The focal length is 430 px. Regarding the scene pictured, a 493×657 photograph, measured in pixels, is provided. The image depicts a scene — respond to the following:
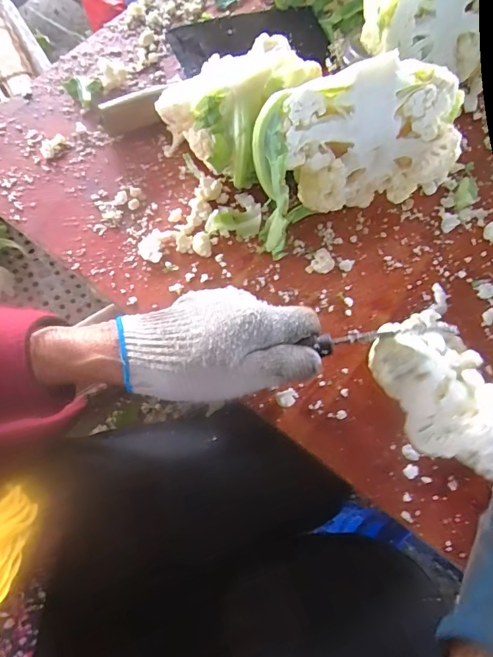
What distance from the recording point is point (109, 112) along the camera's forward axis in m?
0.41

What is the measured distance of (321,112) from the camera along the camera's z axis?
1.060 ft

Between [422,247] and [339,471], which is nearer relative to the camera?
[339,471]

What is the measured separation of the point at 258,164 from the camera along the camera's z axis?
1.113ft

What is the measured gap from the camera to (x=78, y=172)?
1.338 feet

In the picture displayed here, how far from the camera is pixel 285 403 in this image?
331 millimetres

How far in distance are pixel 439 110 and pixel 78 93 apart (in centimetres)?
34.0

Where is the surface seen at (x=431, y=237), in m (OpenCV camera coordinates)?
(0.170, -0.084, 0.396)

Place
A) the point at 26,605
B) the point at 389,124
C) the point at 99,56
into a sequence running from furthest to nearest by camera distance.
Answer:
the point at 99,56 > the point at 389,124 > the point at 26,605

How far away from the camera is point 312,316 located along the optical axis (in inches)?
11.64

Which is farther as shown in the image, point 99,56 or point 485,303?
point 99,56

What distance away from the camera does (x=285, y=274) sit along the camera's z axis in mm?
375

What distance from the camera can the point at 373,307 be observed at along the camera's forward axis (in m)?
0.37

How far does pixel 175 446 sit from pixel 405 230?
0.912 ft

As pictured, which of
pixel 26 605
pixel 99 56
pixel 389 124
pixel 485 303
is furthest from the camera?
pixel 99 56

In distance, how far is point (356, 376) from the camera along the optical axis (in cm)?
34.9

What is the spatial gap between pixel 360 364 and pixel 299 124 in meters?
0.19

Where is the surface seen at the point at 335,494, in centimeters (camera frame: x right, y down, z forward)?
(6.6, 12.3, 31.9)

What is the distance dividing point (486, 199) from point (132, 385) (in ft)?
1.21

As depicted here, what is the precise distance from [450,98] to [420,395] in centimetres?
23.1

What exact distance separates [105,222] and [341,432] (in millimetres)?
273

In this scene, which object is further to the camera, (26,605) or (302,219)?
(302,219)

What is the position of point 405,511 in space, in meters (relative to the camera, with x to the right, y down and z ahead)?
(0.117, 0.135, 0.317)
